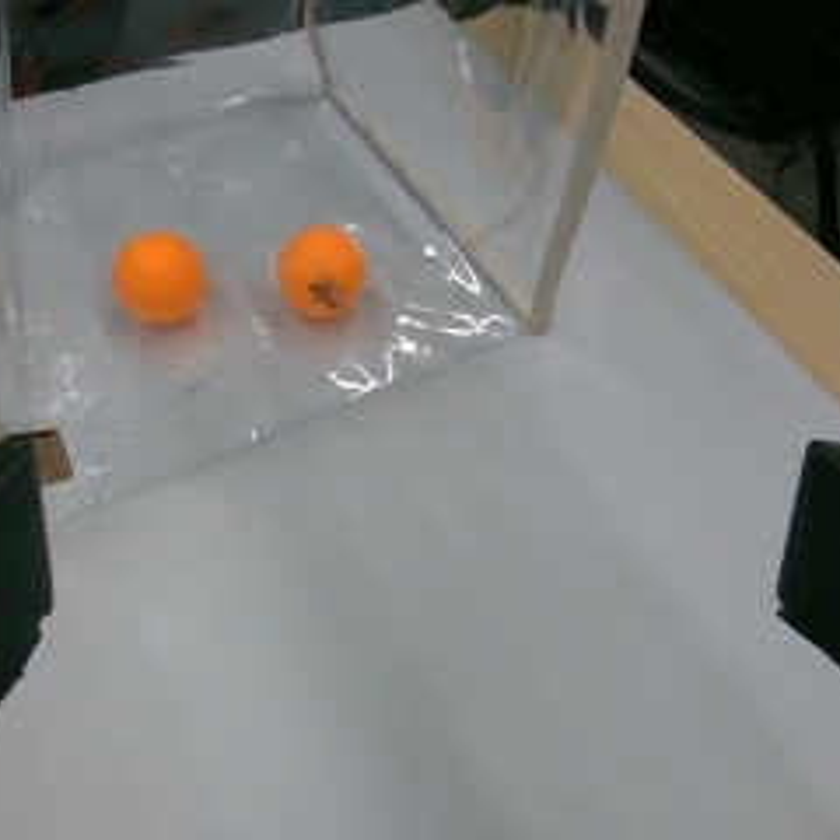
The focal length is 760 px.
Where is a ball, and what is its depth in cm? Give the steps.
Location: (159, 274)
Edge pixels: (159, 232), (159, 327)
Apparent size = 327 − 232 = 95 px
True size ≈ 4.1 cm
Distance from the camera = focal length × true size ÷ apparent size = 760 × 4.1 ÷ 95 = 32.8 cm
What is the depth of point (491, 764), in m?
0.255
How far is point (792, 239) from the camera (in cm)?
43.0
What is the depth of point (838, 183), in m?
1.399
